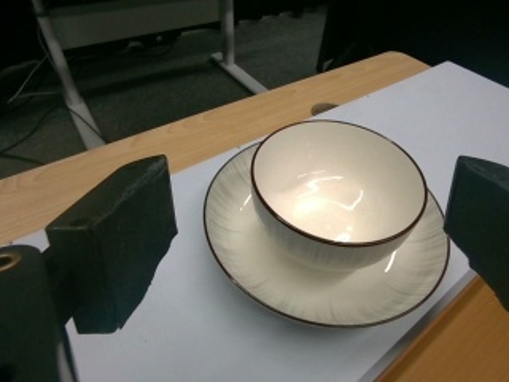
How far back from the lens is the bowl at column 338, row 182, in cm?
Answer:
About 30.5 centimeters from the camera.
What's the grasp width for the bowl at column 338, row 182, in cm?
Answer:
I'd say 11.1 centimeters.
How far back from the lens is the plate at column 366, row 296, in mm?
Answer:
Around 235 millimeters.
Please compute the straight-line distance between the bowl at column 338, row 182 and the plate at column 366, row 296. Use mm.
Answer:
About 107 millimeters apart.
